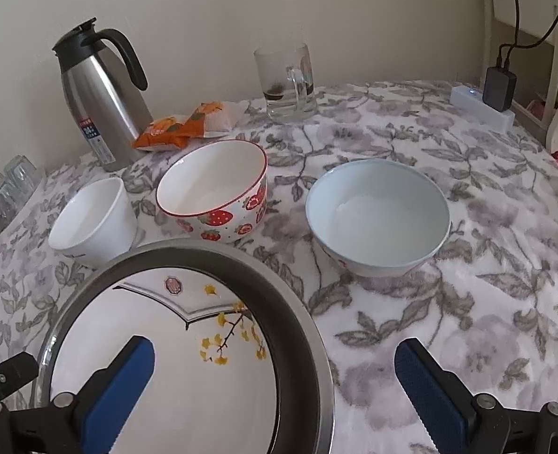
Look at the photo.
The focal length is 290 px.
<question>How far is the power strip near (483, 107) from where the picture was taken? In mm, please. Just the number.</question>
<answer>349</answer>
<question>How far is the pale blue bowl near (377, 216) from where the picture was taken? In mm, please. Just the number.</question>
<answer>243</answer>
<question>How far is the strawberry bowl near (215, 190) from where the picture was taken? In mm, please. Just the number.</question>
<answer>332</answer>
